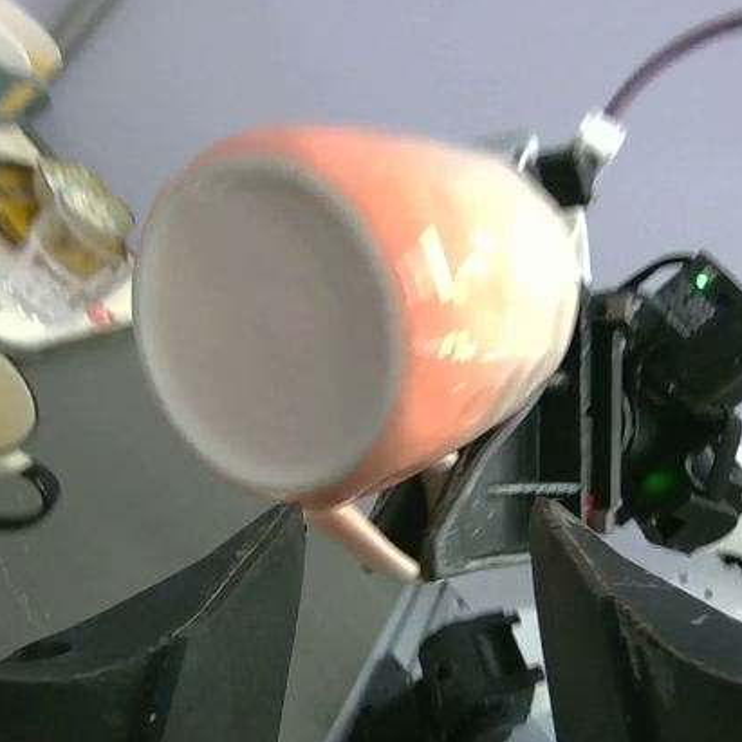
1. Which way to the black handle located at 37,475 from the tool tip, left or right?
left
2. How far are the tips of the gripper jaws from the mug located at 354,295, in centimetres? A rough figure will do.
5 centimetres
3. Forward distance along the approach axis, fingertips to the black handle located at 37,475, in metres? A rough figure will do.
0.14 metres
